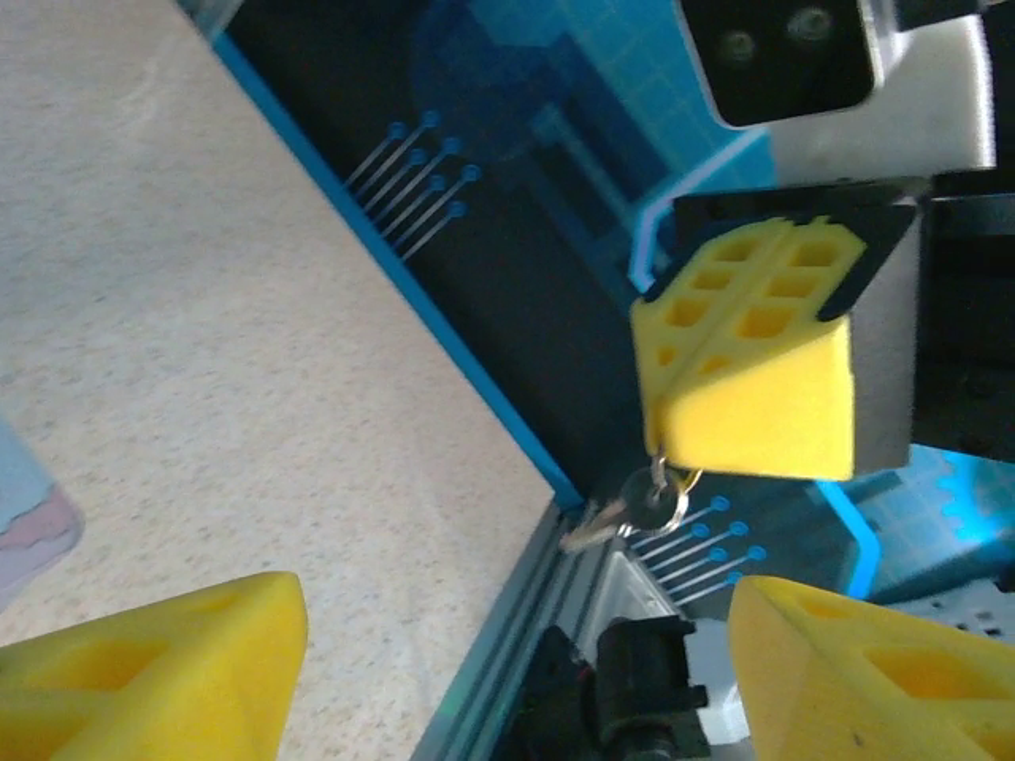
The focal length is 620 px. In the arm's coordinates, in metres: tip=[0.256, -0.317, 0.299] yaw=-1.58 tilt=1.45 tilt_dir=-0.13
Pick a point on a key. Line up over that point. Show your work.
Key: at (631, 508)
Where the gripper would land: below the picture
Error right in the picture: about 0.030 m
Error up in the picture: about 0.035 m
Picture right, in the arm's axes = (cos(yaw), sin(yaw)) = (cos(-1.58), sin(-1.58)) = (-0.009, -1.000)
Picture up, in the arm's axes = (-sin(yaw), cos(yaw)) = (1.000, -0.009)
Move = error right * picture right + error up * picture up = 0.030 * (-0.009, -1.000) + 0.035 * (1.000, -0.009) = (0.035, -0.030) m
Goal = tip + move = (0.256, -0.317) + (0.035, -0.030) = (0.291, -0.347) m
Distance to move = sqrt(0.035^2 + (-0.030)^2) = 0.046 m
Lined up to begin with (within 0.02 m)? 0.046 >= 0.02, so no
